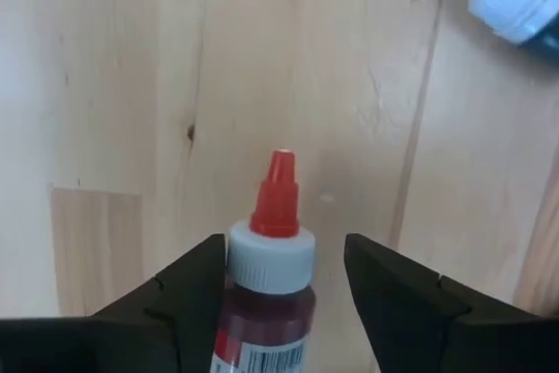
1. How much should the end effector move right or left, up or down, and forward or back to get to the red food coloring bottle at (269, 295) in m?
Left: 0.006 meters, down: 0.006 meters, back: 0.018 meters
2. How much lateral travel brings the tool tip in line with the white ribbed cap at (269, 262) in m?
Left: 0.006 meters
